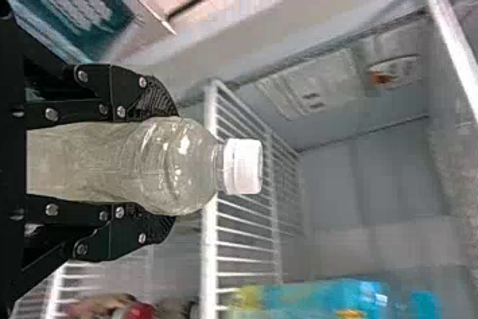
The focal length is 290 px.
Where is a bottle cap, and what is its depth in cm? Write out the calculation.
Position in the image: (244, 150)
Endpoints: (243, 139), (243, 193)
Apparent span = 193 − 139 = 54 px
Real span ≈ 2.8 cm
Depth = focal length × real span ÷ apparent span = 290 × 2.8 ÷ 54 = 15.0 cm
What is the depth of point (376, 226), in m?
0.568
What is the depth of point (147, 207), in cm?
14.7
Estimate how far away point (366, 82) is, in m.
0.458
